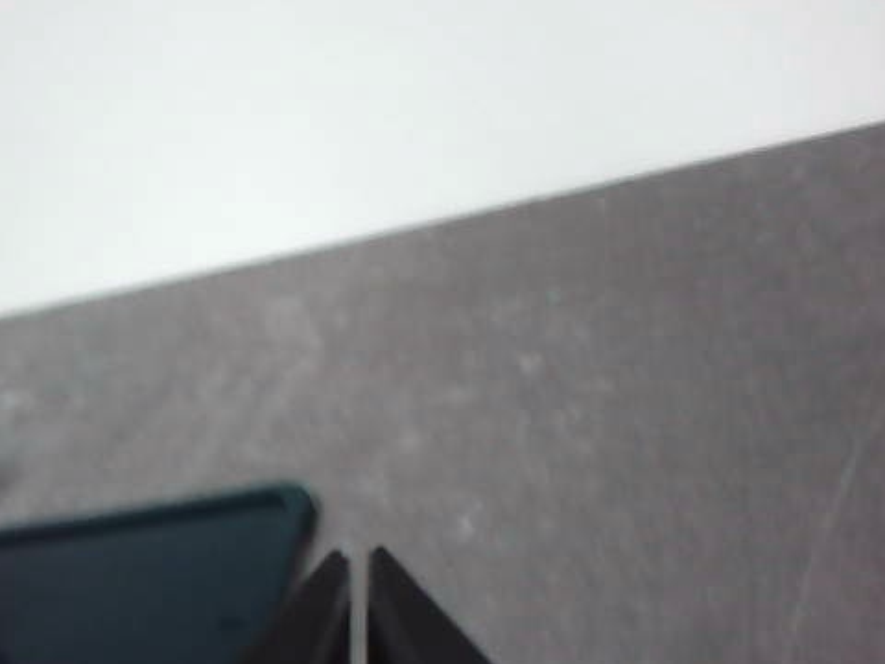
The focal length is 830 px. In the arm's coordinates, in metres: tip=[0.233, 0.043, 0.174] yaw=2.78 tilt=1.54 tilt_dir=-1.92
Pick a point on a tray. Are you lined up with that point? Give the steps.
Tray: at (63, 639)
Going straight down, the gripper lands: below the picture
Gap right in the picture ≈ -0.179 m
Gap up in the picture ≈ 0.194 m
Picture right, in the arm's axes = (cos(yaw), sin(yaw)) = (cos(2.78), sin(2.78)) = (-0.935, 0.354)
Picture up, in the arm's axes = (-sin(yaw), cos(yaw)) = (-0.354, -0.935)
Move = gap right * picture right + gap up * picture up = -0.179 * (-0.935, 0.354) + 0.194 * (-0.354, -0.935) = (0.099, -0.245) m
Target = tip + move = (0.233, 0.043) + (0.099, -0.245) = (0.332, -0.202) m
Distance to move = sqrt(0.099^2 + (-0.245)^2) = 0.264 m
Lined up (within 0.02 m)? 0.264 >= 0.02, so no
